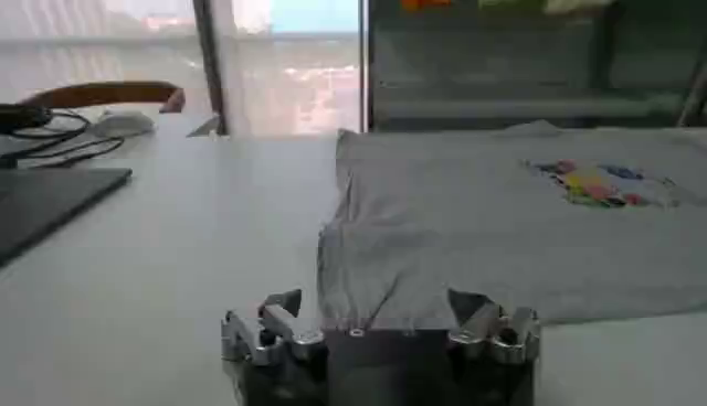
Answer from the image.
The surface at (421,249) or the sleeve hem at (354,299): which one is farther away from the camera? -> The surface at (421,249), I'd say.
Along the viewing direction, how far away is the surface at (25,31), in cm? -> The camera is 162.3 cm from the surface at (25,31).
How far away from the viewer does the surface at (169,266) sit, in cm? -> Somewhere near 29.5 cm.
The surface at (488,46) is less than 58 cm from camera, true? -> no
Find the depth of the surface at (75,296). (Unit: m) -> Its depth is about 0.263 m.
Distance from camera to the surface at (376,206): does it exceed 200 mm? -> yes
